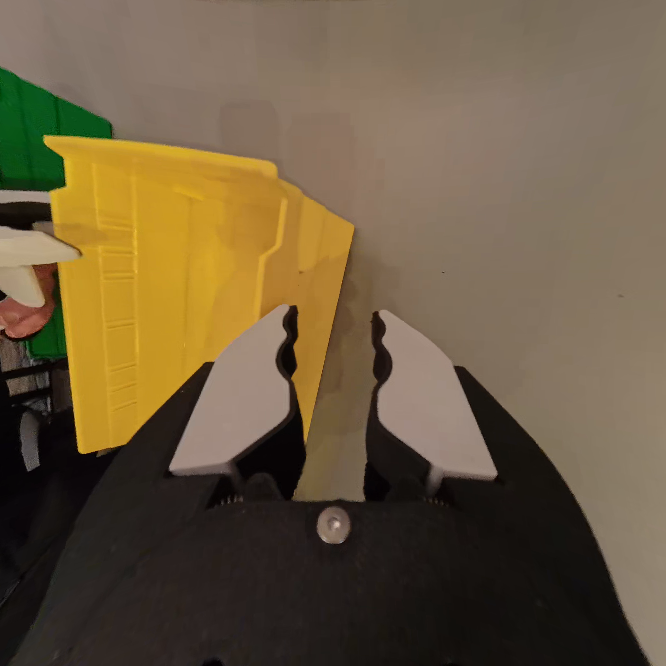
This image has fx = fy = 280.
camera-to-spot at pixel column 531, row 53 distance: 6 inches.
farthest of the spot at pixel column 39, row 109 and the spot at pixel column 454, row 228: The spot at pixel column 39, row 109.
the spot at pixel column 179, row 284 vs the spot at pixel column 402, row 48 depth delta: 5 inches.
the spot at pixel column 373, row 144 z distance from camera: 7 inches.
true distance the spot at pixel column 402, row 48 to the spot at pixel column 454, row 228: 4 inches.
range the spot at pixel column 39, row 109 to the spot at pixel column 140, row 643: 17 inches.
